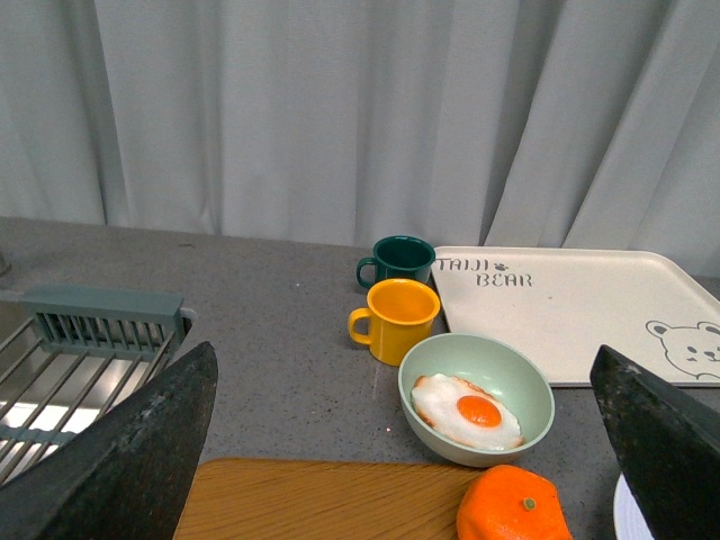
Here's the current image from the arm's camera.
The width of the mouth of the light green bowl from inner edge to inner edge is 0.121 meters.
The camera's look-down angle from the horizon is 33°.
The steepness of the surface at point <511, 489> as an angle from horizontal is 9°.
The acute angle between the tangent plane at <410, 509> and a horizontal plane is 3°.
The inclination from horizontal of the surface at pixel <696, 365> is 1°.
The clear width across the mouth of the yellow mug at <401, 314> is 0.069 meters.
